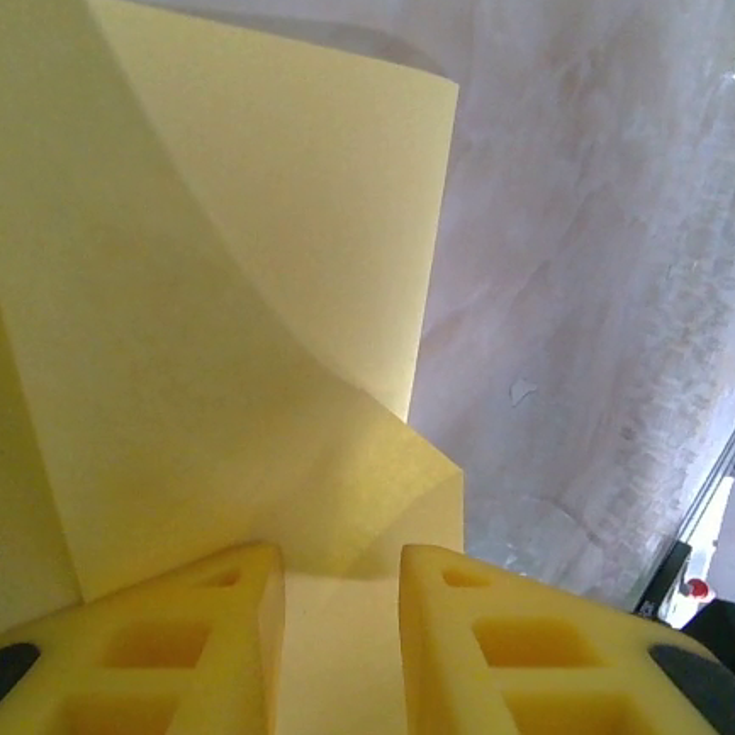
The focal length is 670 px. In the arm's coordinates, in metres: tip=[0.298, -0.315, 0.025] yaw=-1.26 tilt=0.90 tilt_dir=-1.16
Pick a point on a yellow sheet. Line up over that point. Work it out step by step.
Yellow sheet: pixel (133, 369)
Spot straight below the gripper: (307, 558)
Error right in the picture ~ -0.023 m
Error up in the picture ~ 0.038 m
Picture right, in the arm's axes = (cos(yaw), sin(yaw)) = (cos(-1.26), sin(-1.26)) = (0.306, -0.952)
Picture up, in the arm's axes = (-sin(yaw), cos(yaw)) = (0.952, 0.306)
Move = error right * picture right + error up * picture up = -0.023 * (0.306, -0.952) + 0.038 * (0.952, 0.306) = (0.029, 0.034) m
Goal = tip + move = (0.298, -0.315) + (0.029, 0.034) = (0.327, -0.281) m
Length of the move = sqrt(0.029**2 + 0.034**2) = 0.045 m
Lined up to begin with (within 0.02 m)? 0.045 >= 0.02, so no
